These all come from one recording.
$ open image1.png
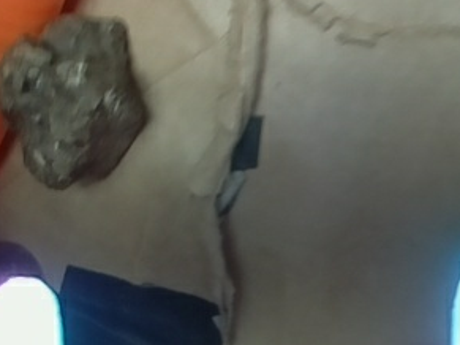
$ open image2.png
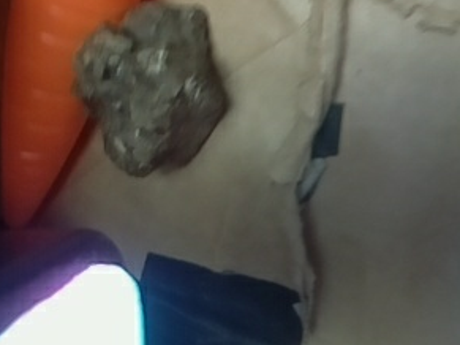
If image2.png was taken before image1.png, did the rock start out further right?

yes

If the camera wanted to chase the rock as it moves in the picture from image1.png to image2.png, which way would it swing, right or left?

right

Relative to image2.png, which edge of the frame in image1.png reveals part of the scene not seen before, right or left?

right

